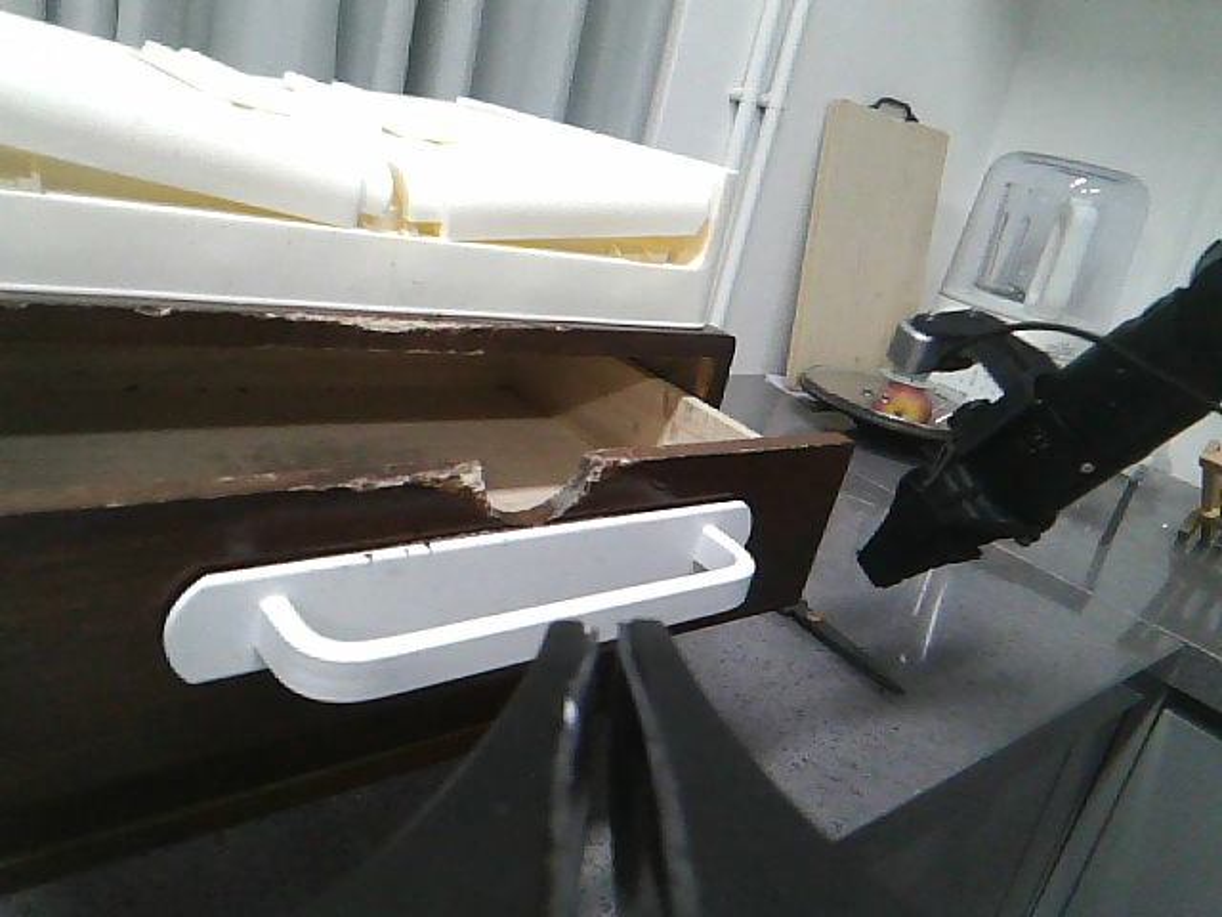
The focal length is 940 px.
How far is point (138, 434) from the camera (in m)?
0.40
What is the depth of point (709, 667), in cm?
56.7
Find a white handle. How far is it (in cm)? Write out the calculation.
Pixel: (388, 621)
Endpoints: (167, 655), (752, 568)
Apparent span = √((752 − 167)² + (655 − 568)²) = 591 px
Real span ≈ 18.1 cm
Depth = focal length × real span ÷ apparent span = 940 × 18.1 ÷ 591 = 28.8 cm
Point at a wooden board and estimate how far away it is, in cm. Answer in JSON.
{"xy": [881, 161], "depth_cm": 132.6}
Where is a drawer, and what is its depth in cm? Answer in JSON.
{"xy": [188, 447], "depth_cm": 39.7}
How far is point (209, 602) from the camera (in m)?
0.23
